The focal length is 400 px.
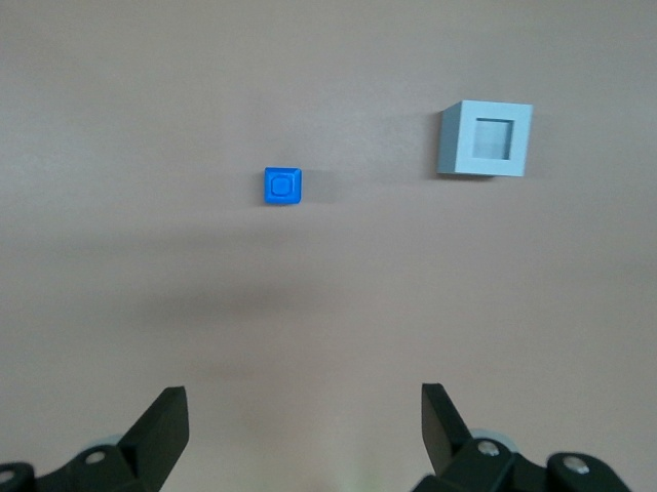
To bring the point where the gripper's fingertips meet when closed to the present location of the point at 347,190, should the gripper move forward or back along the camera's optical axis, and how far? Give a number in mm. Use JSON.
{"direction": "forward", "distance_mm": 431}

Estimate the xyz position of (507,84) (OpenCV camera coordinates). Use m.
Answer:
(0.254, -0.236, 0.571)

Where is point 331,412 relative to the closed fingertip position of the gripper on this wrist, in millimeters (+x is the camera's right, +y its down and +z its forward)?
(6, 217, 487)

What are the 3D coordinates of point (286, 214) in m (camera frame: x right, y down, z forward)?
(-0.069, -0.048, 0.589)

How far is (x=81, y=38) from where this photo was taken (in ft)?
1.761

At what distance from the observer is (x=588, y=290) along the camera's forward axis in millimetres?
627

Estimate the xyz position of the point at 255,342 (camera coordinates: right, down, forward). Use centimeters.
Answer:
(-12.2, 15.0, 61.7)

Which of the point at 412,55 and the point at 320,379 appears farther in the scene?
the point at 320,379

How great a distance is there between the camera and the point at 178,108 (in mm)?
557

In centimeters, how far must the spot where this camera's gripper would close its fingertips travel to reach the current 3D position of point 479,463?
7.6

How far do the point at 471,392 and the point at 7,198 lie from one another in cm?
76.8

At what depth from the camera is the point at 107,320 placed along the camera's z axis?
60.2cm

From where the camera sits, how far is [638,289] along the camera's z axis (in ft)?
2.070

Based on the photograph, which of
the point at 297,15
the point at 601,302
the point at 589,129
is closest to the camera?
the point at 297,15

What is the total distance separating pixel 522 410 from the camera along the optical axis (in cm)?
65.7

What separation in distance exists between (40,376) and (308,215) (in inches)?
19.24

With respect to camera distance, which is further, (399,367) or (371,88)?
(399,367)

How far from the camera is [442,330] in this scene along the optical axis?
628 millimetres

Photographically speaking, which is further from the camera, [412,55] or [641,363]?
[641,363]

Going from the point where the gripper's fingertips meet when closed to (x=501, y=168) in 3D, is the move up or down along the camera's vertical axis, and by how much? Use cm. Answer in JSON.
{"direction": "up", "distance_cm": 15.6}

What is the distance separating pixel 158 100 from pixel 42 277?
1.039ft

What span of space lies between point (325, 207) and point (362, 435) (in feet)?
1.249

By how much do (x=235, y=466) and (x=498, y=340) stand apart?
1.571 feet

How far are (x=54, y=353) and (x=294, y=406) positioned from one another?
1.248ft

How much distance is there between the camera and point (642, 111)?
0.585m

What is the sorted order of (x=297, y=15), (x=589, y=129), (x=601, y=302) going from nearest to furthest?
(x=297, y=15) → (x=589, y=129) → (x=601, y=302)

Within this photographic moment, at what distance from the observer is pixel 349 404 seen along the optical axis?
25.24 inches
